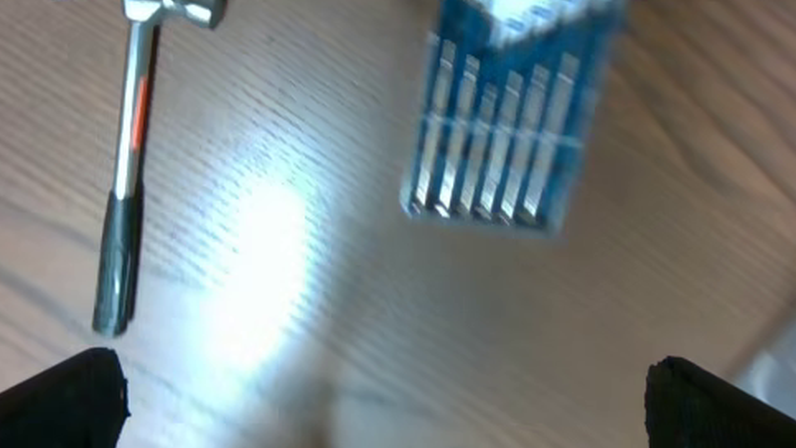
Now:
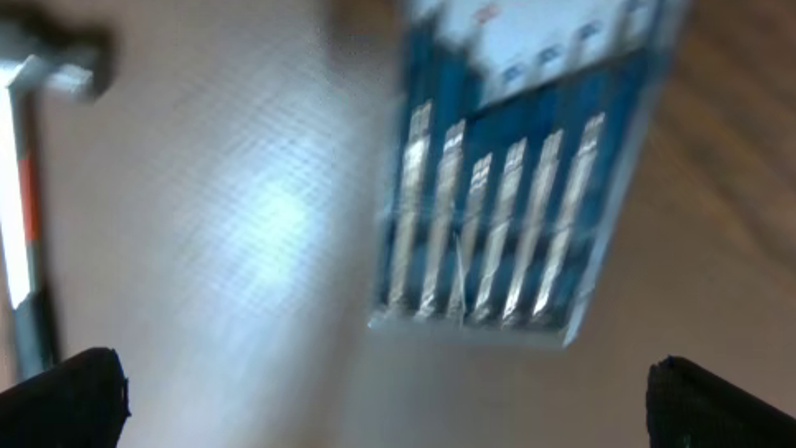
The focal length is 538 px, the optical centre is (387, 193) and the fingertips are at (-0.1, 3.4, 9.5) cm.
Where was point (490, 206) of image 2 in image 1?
[495, 124]
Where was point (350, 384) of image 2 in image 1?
[377, 280]
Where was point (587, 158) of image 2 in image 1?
[566, 91]
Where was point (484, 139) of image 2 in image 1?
[492, 72]
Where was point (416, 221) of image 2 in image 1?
[440, 134]
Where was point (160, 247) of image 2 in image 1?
[239, 158]
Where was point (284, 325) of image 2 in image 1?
[330, 228]
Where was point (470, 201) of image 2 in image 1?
[480, 120]
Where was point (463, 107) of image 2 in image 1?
[478, 47]
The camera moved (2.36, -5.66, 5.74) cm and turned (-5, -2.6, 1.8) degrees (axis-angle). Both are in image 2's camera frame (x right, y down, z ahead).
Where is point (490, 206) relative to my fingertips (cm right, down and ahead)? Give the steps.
In image 1: (495, 124)
Lens distortion: small
Without the rotation = (495, 124) rotated by (5, 2.6, -1.8) degrees = (520, 71)
Shift in y = 71 - 206 = -135 px
Pixels from centre = 71 - 193 = -122 px
Depth = (focal length * move down - pixels from centre * move ahead) / shift = (538 * (-5.66) - (-122) * 5.74) / (-135) = (-3045.08 - (-700.28)) / (-135) = -2344.8 / (-135) = 17.4 cm
Right of the camera = (x - centre x) * depth / focal length = (490 - 387) * 17.4 / 538 = 3.3 cm
Down from the camera = (y - centre y) * depth / focal length = (206 - 193) * 17.4 / 538 = 0.4 cm
From the fingertips = (right, down, depth) - fingertips = (3.3, 0.4, 17.4) - (-0.1, 3.4, 9.5) = (3.4, -3.0, 7.9) cm
Would the fingertips close on that exact spot? no
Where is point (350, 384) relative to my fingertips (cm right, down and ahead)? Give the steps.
In image 1: (377, 280)
Lens distortion: small
Without the rotation = (377, 280) rotated by (5, 2.6, -1.8) degrees = (403, 232)
Shift in y = 232 - 384 = -152 px
Pixels from centre = 232 - 193 = 39 px
Depth = (focal length * move down - pixels from centre * move ahead) / shift = (538 * (-5.66) - 39 * 5.74) / (-152) = (-3045.08 - 223.86) / (-152) = -3268.94 / (-152) = 21.5 cm
Right of the camera = (x - centre x) * depth / focal length = (350 - 387) * 21.5 / 538 = -1.5 cm
Down from the camera = (y - centre y) * depth / focal length = (384 - 193) * 21.5 / 538 = 7.6 cm
From the fingertips = (right, down, depth) - fingertips = (-1.5, 7.6, 21.5) - (-0.1, 3.4, 9.5) = (-1.4, 4.2, 12.0) cm
Would the fingertips close on that exact spot? no
